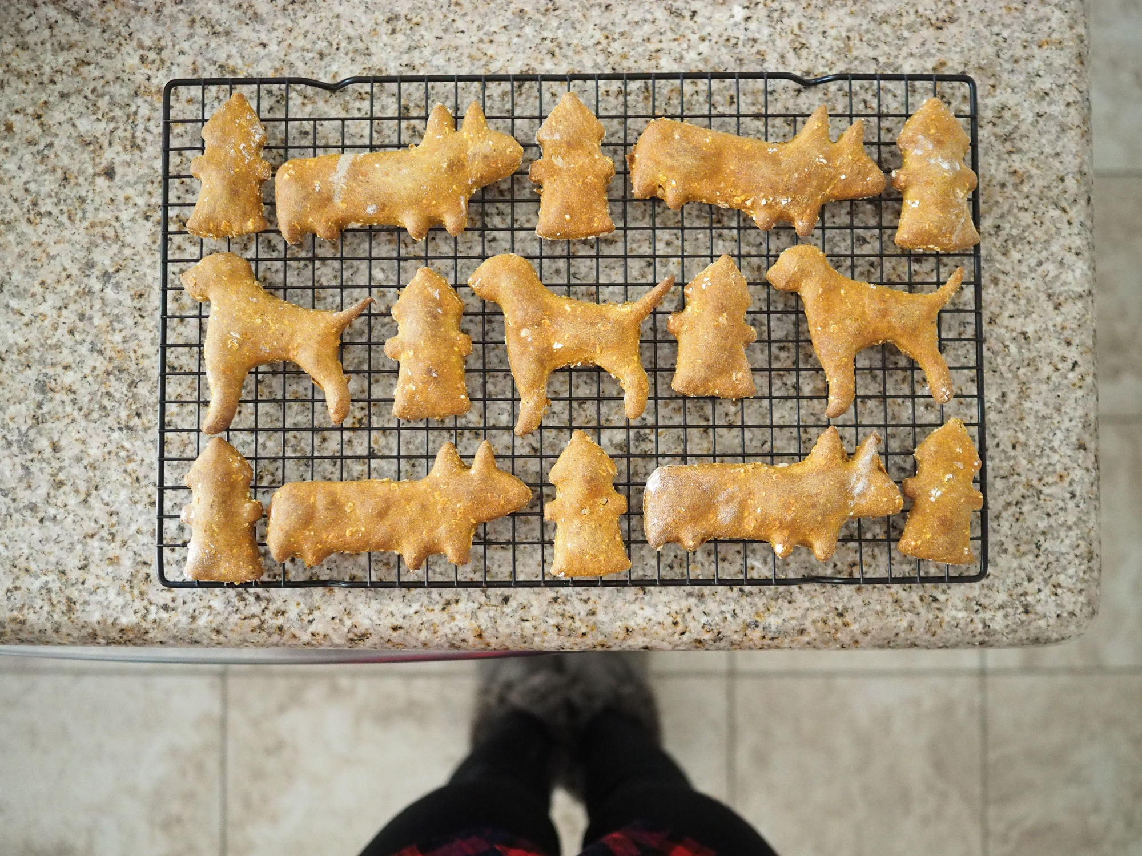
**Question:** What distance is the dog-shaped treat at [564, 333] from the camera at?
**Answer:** 590 millimetres

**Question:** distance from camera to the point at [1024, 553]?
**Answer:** 610 millimetres

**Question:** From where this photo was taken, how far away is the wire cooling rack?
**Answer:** 614 millimetres

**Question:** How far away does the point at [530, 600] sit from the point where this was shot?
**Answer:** 608 millimetres

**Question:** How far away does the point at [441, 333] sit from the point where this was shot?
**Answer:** 588 millimetres

